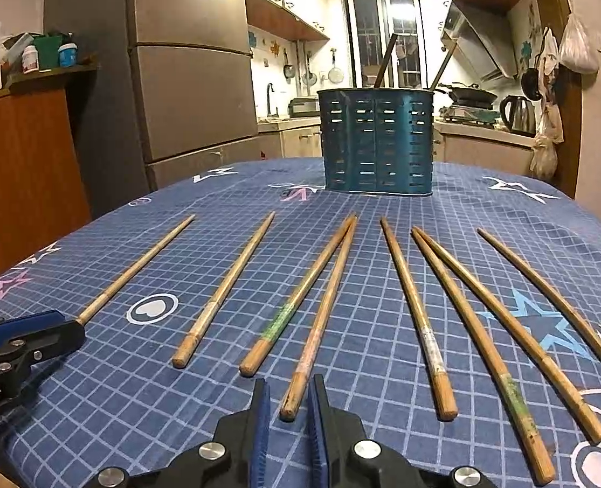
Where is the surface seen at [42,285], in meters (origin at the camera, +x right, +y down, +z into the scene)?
(-0.252, 0.029, 0.253)

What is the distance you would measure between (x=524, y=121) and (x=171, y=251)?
1.71m

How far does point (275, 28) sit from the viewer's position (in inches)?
96.27

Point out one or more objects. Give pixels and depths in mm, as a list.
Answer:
- blue slotted holder [376,139]: 397 mm
- bench [127,390]: 128 mm

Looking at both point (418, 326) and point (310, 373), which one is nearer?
point (310, 373)

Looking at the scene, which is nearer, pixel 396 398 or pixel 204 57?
pixel 396 398

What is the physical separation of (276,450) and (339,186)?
1.230ft

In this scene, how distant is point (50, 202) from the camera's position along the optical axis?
2.472ft

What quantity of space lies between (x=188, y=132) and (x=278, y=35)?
2402 millimetres

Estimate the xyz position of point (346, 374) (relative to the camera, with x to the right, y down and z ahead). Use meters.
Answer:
(0.020, 0.056, 0.134)

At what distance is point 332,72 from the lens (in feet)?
10.25

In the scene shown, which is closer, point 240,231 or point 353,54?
point 240,231

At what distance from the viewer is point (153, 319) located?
185mm

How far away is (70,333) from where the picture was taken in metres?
0.15

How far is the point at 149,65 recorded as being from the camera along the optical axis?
2.442 feet

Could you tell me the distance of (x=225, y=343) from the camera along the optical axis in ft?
0.52

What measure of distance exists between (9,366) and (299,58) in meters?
3.60

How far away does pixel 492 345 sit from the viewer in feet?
0.44
